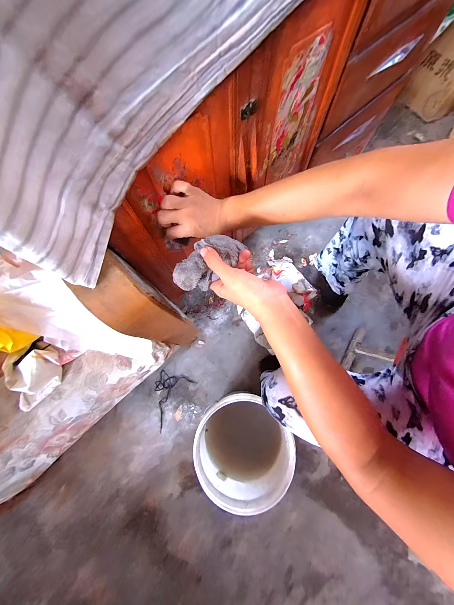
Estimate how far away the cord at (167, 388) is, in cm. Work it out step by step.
Endpoints: (196, 381), (160, 433)
Physical size ≈ 23.7 cm
Size in the image = √((196 - 160)² + (433 - 381)²) = 63 px
Focal length ≈ 210 px
Depth = focal length · physical size / size in the image = 210 · 23.7 / 63 = 79.0 cm
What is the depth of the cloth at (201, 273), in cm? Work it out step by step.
Endpoints: (179, 287), (237, 240)
Physical size ≈ 11.5 cm
Size in the image = √((237 - 179)² + (287 - 240)²) = 75 px
Depth = focal length · physical size / size in the image = 210 · 11.5 / 75 = 32.2 cm
